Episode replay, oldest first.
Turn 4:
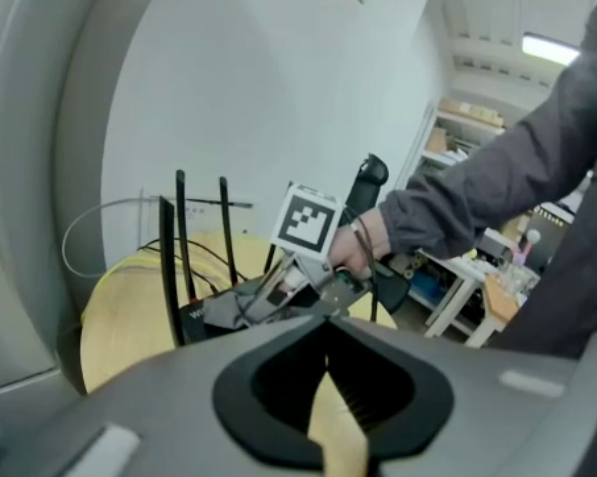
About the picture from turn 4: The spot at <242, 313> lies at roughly 10 inches from the camera.
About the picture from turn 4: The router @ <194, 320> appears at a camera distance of 10 inches.
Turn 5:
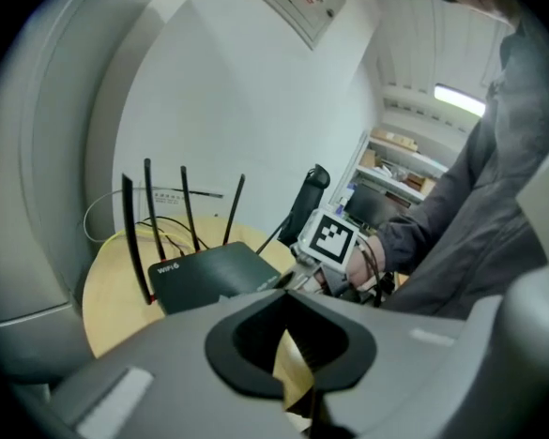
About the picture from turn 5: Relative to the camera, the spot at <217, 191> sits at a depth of 22 inches.
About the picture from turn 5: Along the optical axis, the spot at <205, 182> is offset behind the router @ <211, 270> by 10 inches.
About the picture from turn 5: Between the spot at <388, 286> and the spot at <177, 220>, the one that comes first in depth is the spot at <177, 220>.
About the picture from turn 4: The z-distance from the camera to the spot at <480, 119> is 43 inches.
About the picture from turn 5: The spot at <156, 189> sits 16 inches from the camera.
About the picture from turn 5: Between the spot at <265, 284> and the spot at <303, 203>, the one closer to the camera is the spot at <265, 284>.
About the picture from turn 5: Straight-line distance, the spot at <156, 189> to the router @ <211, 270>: 14 inches.
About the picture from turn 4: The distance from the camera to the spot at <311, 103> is 22 inches.
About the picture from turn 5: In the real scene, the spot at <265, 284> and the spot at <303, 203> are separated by 38 inches, point to point.
